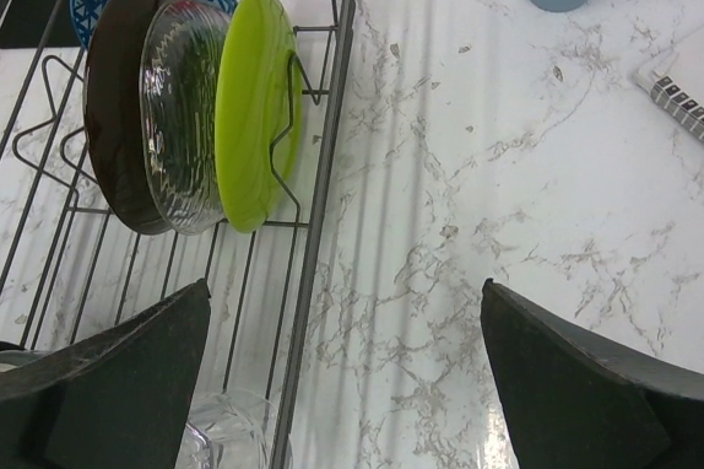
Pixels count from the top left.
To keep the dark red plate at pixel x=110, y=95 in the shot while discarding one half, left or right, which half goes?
Right.
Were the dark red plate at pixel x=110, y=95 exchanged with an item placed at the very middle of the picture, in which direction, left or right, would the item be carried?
Left.
